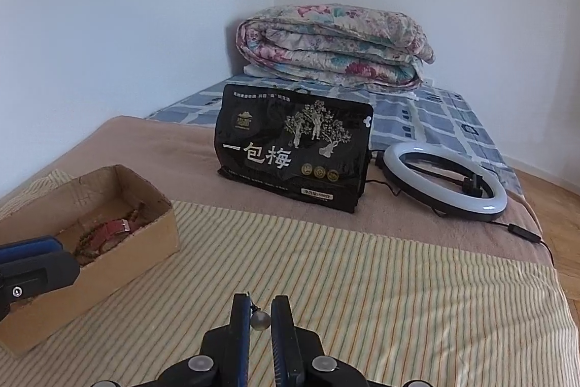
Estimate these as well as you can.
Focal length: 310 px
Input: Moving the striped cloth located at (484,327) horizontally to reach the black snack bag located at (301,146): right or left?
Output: left
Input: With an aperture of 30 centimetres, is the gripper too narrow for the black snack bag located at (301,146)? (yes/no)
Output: No.
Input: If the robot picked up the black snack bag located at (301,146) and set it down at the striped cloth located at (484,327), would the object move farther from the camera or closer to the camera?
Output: closer
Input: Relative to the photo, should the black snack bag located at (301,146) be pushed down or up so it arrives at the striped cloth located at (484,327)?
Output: down
